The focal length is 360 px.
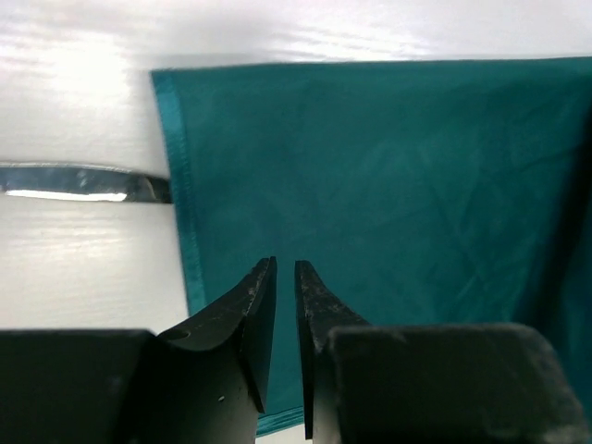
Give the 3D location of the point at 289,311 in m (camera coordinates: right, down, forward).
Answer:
(-0.005, 0.051, 0.219)

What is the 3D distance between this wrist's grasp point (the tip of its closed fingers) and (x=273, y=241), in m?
0.051

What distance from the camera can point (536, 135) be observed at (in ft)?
0.730

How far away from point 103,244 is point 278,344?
0.384 feet

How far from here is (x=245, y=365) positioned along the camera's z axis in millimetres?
76

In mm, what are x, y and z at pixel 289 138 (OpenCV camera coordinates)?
(-4, -44, 178)

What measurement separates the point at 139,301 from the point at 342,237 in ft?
0.382

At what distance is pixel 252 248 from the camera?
19.7 cm

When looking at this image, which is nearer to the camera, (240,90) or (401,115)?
(240,90)

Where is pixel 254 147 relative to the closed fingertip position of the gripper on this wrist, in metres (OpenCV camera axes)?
(-0.015, -0.055, 0.026)

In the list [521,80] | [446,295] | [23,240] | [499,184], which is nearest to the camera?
[23,240]

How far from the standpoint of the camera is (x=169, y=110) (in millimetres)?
159

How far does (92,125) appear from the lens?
0.153 meters

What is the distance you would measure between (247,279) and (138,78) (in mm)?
101

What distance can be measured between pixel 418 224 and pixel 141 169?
0.158 metres

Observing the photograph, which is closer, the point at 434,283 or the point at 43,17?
the point at 43,17

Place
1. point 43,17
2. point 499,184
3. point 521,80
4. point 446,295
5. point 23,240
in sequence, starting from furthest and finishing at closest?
point 446,295 → point 499,184 → point 521,80 → point 23,240 → point 43,17

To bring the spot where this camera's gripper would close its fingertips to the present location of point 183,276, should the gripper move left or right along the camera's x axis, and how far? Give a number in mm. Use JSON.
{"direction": "left", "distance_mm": 56}

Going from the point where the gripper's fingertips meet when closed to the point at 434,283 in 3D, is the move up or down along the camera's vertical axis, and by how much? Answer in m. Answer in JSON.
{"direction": "down", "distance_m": 0.022}

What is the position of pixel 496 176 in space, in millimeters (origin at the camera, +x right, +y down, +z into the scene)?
(123, -32, 224)

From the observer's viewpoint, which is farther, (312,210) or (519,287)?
(519,287)

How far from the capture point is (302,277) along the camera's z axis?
11.7cm

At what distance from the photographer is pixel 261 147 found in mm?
176

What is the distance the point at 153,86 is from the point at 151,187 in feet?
0.148

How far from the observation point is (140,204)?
6.77 inches

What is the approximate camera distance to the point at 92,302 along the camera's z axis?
0.184 m

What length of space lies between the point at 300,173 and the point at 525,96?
14.2 cm
